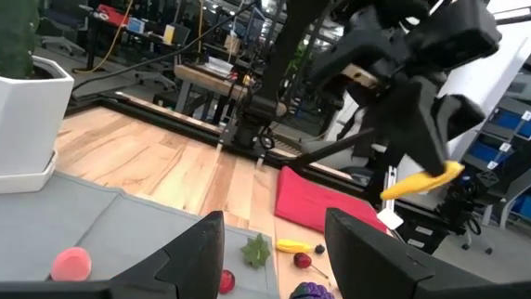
| the red toy fruit at x=228, y=279 offset from gripper (L/R) | Left by 3 cm |
| the white pot at x=4, y=111 horizontal side vs hand | Left |
| up/down move to align with the red toy fruit at x=228, y=279 (tool frame) | Down by 17 cm |
